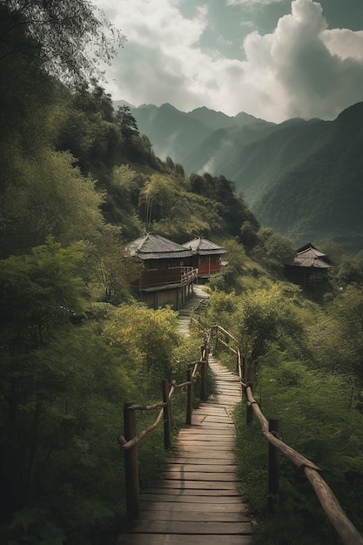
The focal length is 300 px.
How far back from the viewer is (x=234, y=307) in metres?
17.4

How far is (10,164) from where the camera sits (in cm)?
1133

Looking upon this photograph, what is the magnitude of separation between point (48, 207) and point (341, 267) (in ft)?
155

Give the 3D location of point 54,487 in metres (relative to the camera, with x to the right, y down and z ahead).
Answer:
(-1.40, 2.36, 3.34)

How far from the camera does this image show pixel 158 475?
4328 millimetres

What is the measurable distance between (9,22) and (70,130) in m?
26.4

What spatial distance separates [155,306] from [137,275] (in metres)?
3.23

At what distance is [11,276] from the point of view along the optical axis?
11.6ft

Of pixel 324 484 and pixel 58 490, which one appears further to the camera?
pixel 58 490

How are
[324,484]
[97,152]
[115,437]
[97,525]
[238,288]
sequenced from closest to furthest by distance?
[324,484]
[97,525]
[115,437]
[238,288]
[97,152]

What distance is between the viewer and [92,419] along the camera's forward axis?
5098 mm

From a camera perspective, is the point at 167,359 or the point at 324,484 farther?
the point at 167,359

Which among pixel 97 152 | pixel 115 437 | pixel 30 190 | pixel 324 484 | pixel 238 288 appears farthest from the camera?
pixel 97 152

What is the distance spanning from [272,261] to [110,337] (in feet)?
126

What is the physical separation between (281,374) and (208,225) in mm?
36251

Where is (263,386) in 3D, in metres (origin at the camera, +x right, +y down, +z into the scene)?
(2.01, 2.79, 7.46)

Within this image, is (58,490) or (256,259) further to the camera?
(256,259)

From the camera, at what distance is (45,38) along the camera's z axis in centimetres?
919

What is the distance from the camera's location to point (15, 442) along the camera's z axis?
3020 millimetres

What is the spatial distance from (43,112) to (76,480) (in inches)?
467

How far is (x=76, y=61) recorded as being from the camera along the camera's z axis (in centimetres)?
984

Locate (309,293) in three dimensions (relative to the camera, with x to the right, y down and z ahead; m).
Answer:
(17.45, 2.91, 41.34)

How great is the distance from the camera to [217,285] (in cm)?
2959
